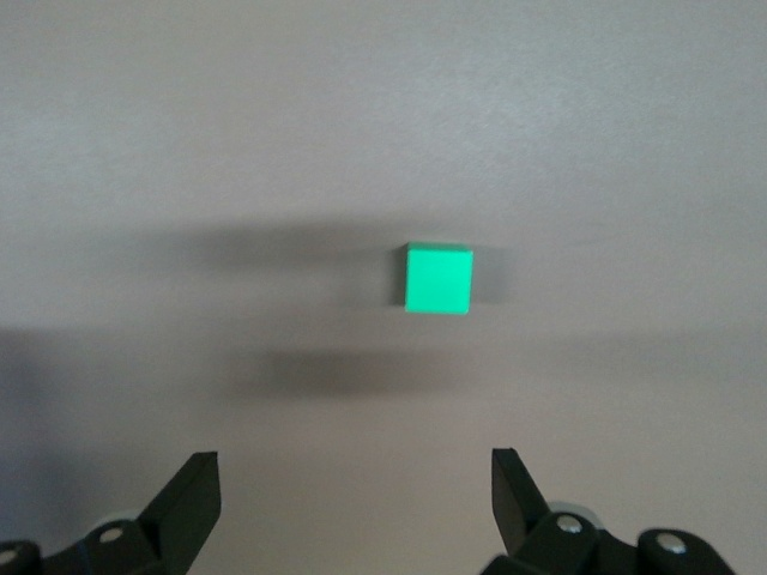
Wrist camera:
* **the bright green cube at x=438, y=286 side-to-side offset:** right 4.1 cm
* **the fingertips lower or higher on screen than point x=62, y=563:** higher
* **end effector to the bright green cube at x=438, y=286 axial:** 10.9 cm
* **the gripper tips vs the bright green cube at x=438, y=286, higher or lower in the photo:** lower
